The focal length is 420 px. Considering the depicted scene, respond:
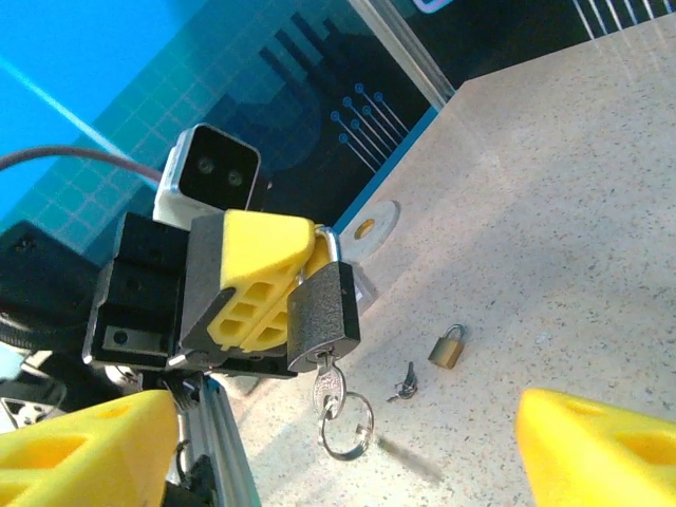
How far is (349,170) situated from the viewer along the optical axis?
2.658ft

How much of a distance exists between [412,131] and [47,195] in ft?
2.148

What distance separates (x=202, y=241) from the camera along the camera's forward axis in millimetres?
177

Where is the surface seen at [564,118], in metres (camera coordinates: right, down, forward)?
(0.264, -0.163, 0.480)

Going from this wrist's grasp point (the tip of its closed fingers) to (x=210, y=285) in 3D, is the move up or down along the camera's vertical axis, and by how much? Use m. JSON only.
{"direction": "up", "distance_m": 0.024}

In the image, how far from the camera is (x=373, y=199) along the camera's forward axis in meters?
0.733

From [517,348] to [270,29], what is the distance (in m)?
0.656

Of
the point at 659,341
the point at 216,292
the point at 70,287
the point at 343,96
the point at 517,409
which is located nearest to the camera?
the point at 216,292

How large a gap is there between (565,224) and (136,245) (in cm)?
35.4

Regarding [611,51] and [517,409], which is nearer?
[517,409]

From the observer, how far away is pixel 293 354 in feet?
0.461

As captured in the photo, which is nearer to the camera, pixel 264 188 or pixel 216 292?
pixel 216 292

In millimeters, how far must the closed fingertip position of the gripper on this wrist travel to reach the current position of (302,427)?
398

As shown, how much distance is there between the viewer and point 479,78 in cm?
74.6

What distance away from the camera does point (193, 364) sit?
18.1 cm

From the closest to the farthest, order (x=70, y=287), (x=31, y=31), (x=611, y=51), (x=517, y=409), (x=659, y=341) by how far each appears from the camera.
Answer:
(x=70, y=287), (x=659, y=341), (x=517, y=409), (x=611, y=51), (x=31, y=31)

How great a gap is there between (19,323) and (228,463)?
1.232 feet

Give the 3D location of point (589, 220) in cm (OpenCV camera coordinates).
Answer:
(21.8, -3.3, 35.7)

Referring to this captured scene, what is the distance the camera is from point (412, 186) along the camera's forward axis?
655 mm

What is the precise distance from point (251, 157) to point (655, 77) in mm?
429

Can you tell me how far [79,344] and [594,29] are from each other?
671 mm

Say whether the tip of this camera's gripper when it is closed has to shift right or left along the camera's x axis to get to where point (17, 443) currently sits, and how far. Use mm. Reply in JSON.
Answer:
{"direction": "left", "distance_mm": 56}

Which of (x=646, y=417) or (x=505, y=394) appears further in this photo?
(x=505, y=394)

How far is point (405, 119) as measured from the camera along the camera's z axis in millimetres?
839

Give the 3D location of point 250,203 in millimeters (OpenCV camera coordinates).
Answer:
(-52, -32, 241)

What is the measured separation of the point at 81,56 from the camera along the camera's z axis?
1.995ft

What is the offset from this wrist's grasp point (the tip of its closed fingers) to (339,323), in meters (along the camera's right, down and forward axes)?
(-0.001, -0.014, 0.037)
